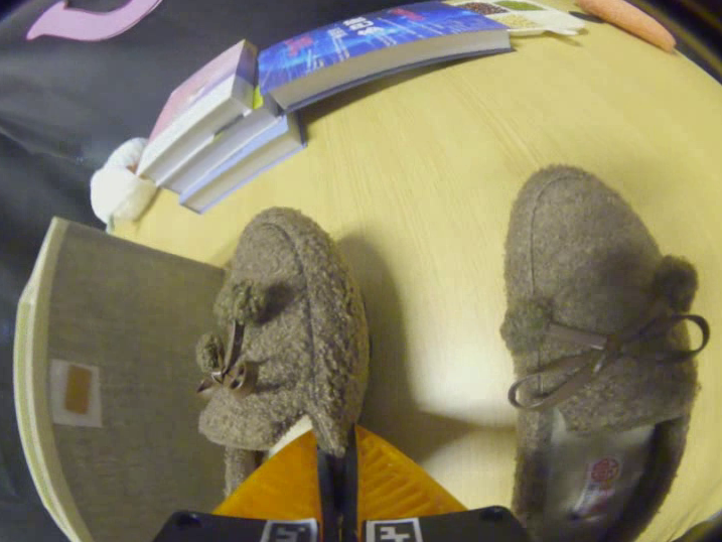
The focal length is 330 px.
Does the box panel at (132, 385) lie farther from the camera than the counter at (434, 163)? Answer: No.
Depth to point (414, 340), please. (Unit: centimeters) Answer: 20.2 centimeters.
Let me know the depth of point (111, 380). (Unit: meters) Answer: 0.146 meters.
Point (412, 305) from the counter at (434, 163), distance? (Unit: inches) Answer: 4.9 inches.
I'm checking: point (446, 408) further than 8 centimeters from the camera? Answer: Yes.
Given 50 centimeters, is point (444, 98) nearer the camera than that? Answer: Yes.
